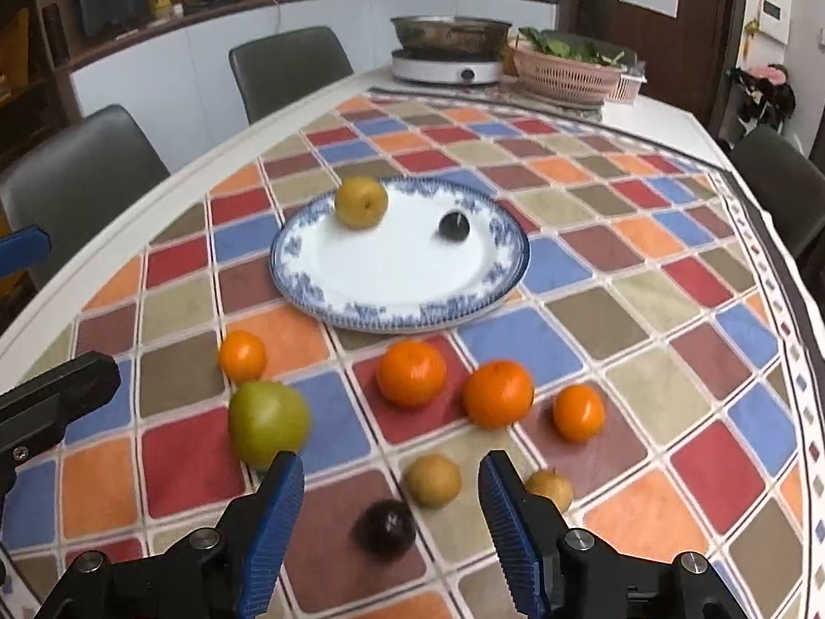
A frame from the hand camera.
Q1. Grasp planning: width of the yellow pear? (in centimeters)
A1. Approximately 4.8 cm

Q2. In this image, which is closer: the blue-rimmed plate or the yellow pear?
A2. The blue-rimmed plate

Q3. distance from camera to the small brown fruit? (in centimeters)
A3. Approximately 19.3 cm

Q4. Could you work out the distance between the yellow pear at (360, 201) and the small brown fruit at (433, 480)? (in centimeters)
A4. Approximately 24.5 cm

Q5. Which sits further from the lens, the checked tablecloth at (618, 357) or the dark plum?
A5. The dark plum

